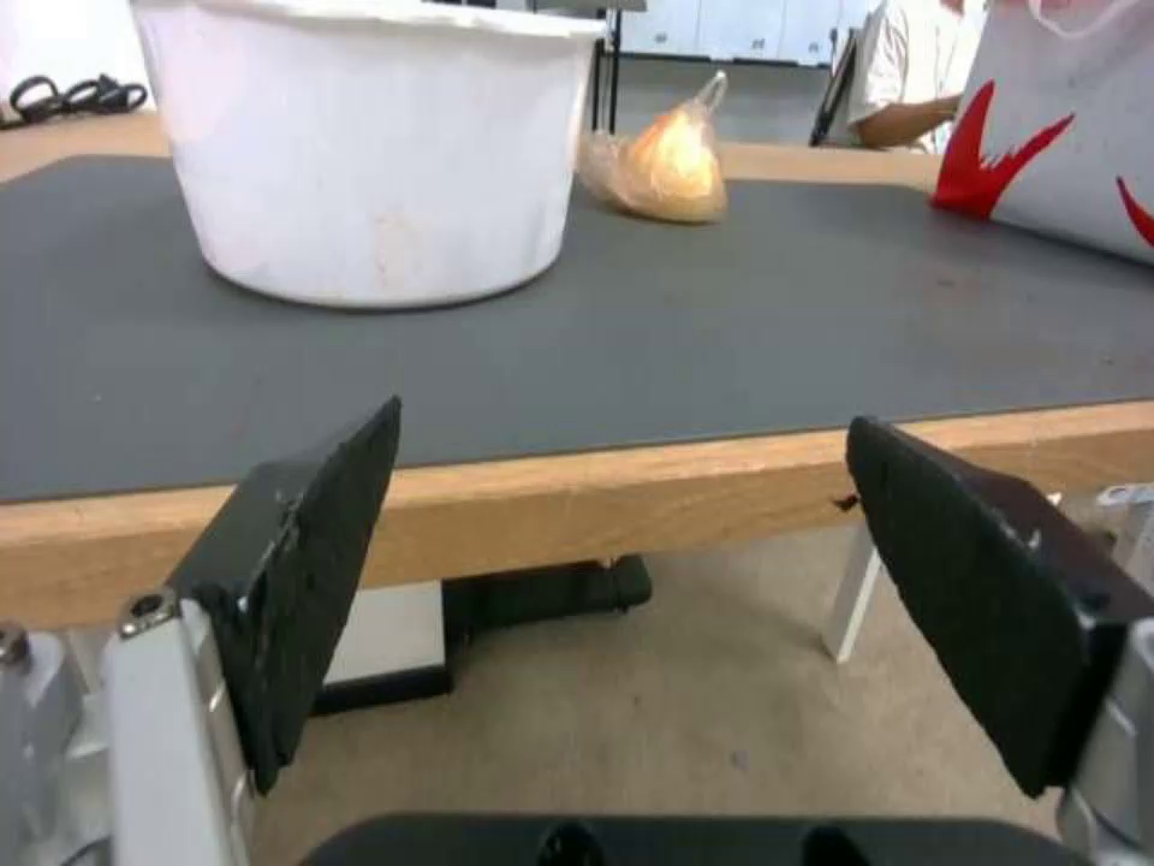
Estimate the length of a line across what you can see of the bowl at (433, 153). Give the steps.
Actual size ≈ 18.3 cm
Edge pixels: (171, 153), (576, 153)
Size in pixels = 576 - 171 = 405 px
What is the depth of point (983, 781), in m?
1.067
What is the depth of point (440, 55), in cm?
21.7
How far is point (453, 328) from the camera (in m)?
0.261
